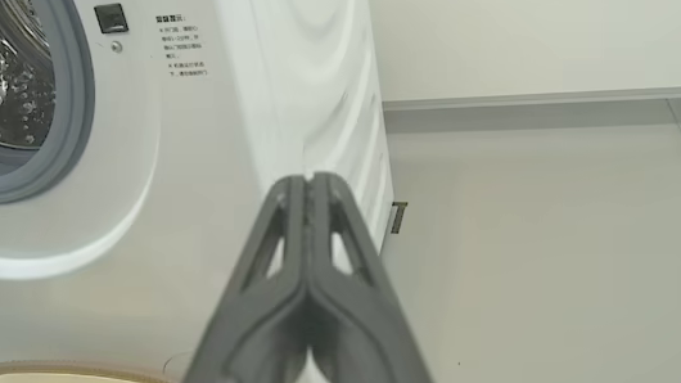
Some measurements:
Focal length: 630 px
How far off is the point at (590, 106) from whoever took this picture? Roughly is fine.
47 inches
For the point at (658, 93) and the point at (635, 287), whose distance to the camera is larger?
The point at (658, 93)
Could you estimate how far the point at (52, 140) is from the camera? Roughly is fine.
21 inches
distance camera the point at (19, 149)
Roughly is fine.
23 inches
The point at (590, 106) and the point at (423, 97): distance? Roughly is fine.
12 inches
What distance is the point at (569, 292) from the camera at? Roughly is fine.
33 inches
Guess how far the point at (423, 97) is from the lens. Roughly is fine.
45 inches
